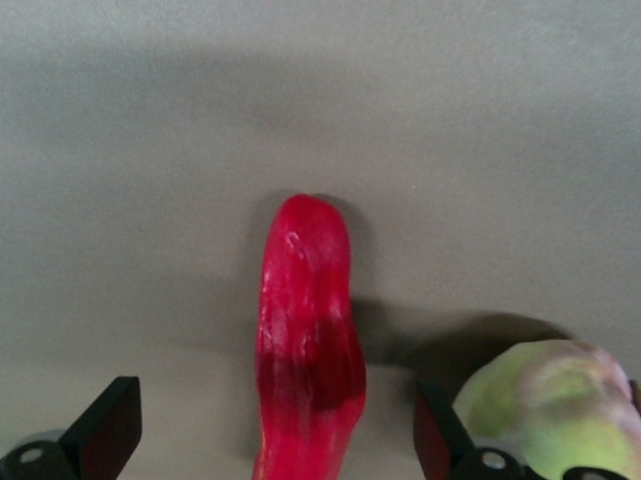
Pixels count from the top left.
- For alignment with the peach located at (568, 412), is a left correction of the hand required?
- nope
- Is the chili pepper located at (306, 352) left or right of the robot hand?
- right
